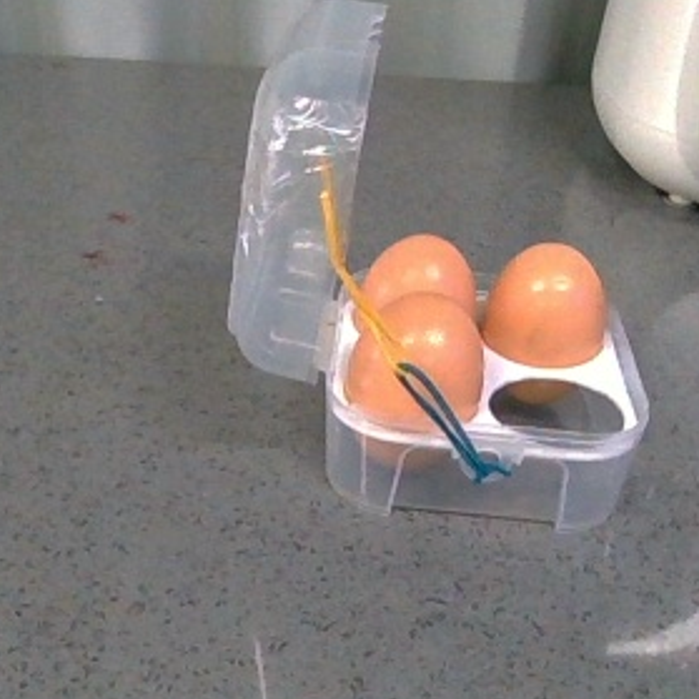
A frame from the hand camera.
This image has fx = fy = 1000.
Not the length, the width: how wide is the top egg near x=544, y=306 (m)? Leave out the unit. 0.039
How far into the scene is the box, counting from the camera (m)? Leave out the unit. 0.293
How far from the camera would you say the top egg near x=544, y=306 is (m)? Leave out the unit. 0.329
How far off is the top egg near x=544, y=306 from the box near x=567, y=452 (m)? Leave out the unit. 0.058
